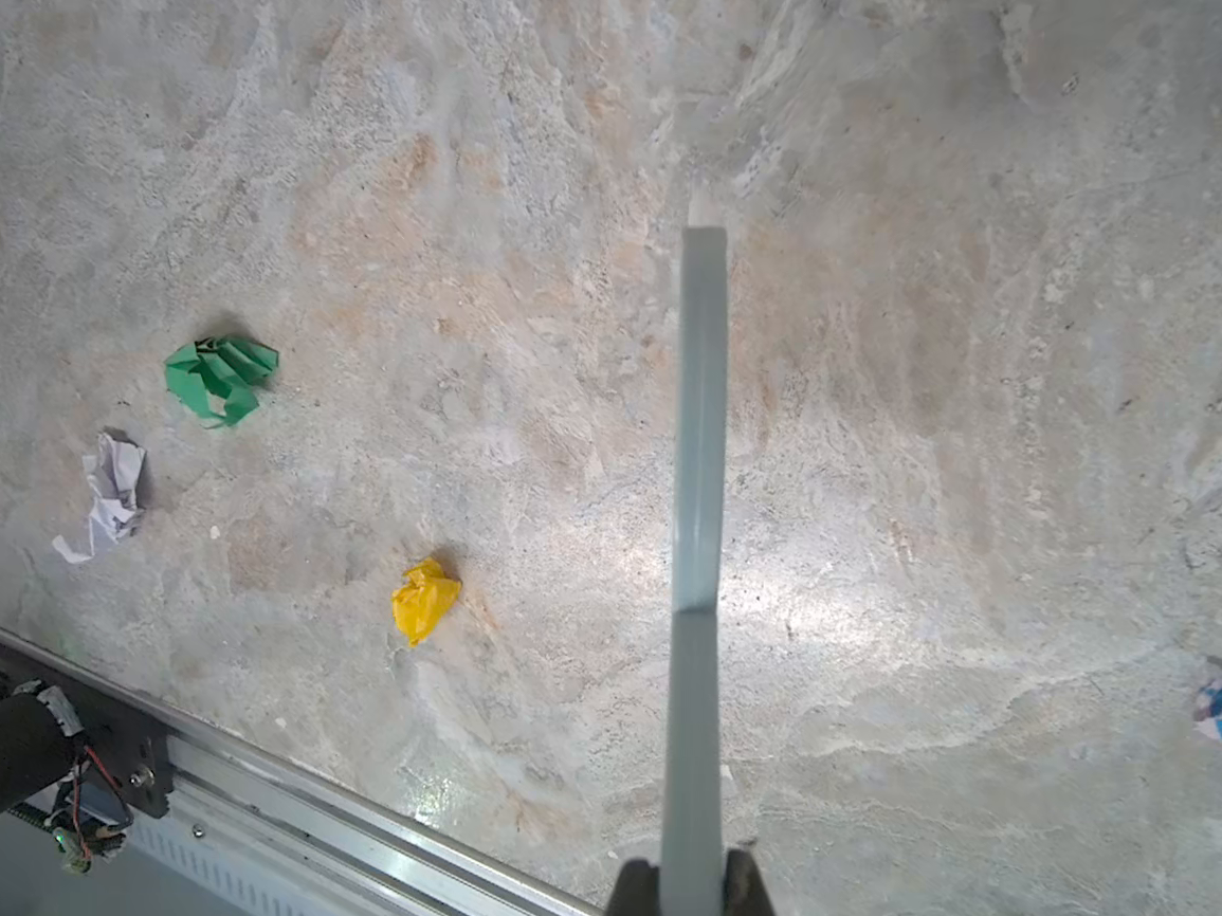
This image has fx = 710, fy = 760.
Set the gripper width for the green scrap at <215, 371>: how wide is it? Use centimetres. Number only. 4.0
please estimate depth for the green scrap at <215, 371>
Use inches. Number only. 13.3
